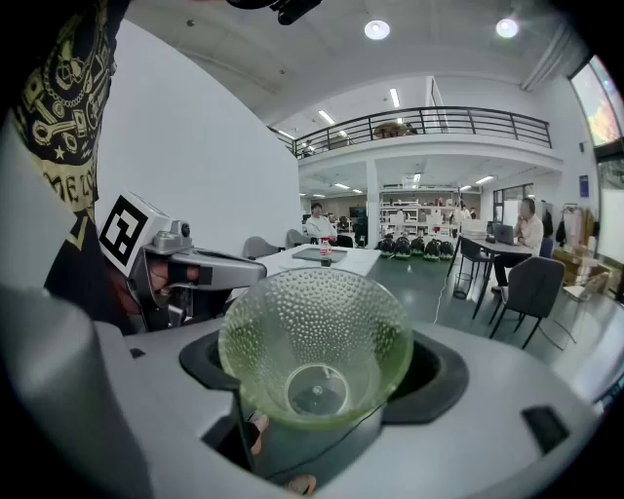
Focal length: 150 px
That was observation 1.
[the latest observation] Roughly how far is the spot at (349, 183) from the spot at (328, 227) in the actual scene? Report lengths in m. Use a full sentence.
The spot at (328, 227) lies at a distance from the spot at (349, 183) of about 4.42m.

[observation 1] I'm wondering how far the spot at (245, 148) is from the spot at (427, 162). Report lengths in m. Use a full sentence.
The estimated distance from the spot at (245, 148) to the spot at (427, 162) is 4.39m.

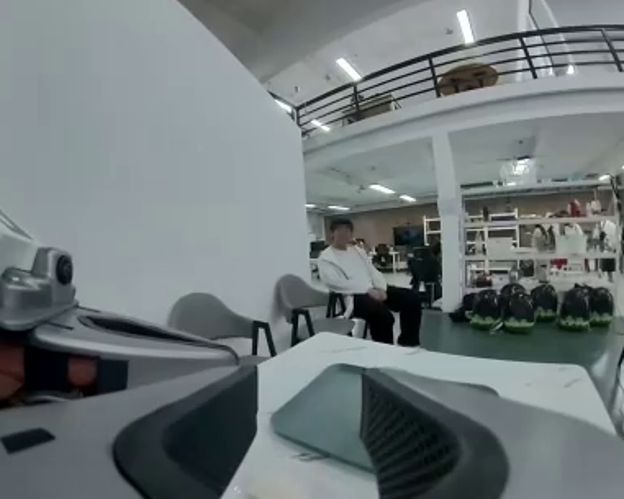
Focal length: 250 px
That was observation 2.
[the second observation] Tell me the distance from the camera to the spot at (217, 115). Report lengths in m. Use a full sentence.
The distance between the camera and the spot at (217, 115) comes out to 1.35m.

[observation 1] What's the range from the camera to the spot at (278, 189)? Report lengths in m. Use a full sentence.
The estimated depth of the spot at (278, 189) from the camera is 2.09m.

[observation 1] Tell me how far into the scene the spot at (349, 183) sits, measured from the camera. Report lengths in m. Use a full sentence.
From the lens, the spot at (349, 183) is about 6.17m away.

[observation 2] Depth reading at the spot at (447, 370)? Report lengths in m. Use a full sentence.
The spot at (447, 370) lies at roughly 0.47m from the camera.

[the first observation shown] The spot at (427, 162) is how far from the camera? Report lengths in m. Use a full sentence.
Measured from the camera, the spot at (427, 162) is 3.14m away.

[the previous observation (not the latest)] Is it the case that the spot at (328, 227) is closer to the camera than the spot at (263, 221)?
nope

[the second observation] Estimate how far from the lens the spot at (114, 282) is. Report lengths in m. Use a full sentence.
From the lens, the spot at (114, 282) is about 0.90m away.

